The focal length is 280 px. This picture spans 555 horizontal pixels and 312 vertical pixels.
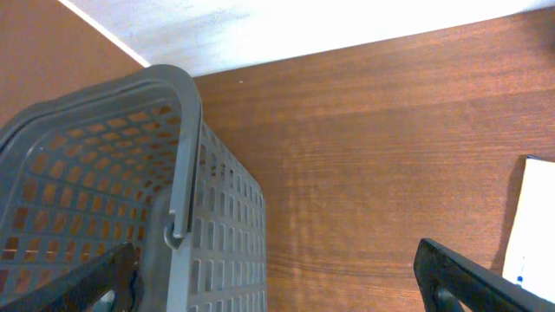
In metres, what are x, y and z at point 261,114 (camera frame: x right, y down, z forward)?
(-0.036, -0.085, 0.581)

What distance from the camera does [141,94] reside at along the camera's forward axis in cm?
28.5

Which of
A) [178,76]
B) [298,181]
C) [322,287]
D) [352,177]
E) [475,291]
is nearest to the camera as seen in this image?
[475,291]

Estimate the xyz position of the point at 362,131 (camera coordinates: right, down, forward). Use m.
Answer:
(0.144, -0.043, 0.489)

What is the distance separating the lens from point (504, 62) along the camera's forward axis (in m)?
0.444

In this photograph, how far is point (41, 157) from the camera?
35.2cm

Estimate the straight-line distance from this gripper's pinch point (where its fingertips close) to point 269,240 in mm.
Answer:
398

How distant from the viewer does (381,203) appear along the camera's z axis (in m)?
0.435

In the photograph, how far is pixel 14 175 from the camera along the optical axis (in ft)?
1.076

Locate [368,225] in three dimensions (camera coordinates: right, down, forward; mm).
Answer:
(136, 106, 430)

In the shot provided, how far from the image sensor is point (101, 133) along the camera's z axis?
14.15 inches

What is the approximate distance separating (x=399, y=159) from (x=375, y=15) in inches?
10.29

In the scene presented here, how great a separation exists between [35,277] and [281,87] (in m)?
0.488

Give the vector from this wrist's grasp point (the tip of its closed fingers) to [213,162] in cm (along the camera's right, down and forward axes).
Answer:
(-6.8, -2.7, 20.3)

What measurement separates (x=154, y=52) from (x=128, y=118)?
377 millimetres

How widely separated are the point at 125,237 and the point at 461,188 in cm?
52.6

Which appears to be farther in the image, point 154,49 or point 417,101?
point 154,49

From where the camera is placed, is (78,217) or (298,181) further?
(298,181)

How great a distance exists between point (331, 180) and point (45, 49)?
21.80 inches

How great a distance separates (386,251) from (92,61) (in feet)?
2.144

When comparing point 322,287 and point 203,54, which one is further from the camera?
point 203,54

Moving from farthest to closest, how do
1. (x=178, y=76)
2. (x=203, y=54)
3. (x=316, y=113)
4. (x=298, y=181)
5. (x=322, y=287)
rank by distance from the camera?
(x=203, y=54) > (x=316, y=113) > (x=298, y=181) > (x=322, y=287) > (x=178, y=76)

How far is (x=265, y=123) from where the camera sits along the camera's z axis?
568 millimetres

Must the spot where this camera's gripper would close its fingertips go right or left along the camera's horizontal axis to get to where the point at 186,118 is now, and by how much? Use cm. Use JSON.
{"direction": "left", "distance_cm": 7.7}

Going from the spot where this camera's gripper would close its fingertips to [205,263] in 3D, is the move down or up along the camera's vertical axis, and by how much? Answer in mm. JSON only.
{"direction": "down", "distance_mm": 59}

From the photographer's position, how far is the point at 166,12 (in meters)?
0.531

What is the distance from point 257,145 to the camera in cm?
55.7
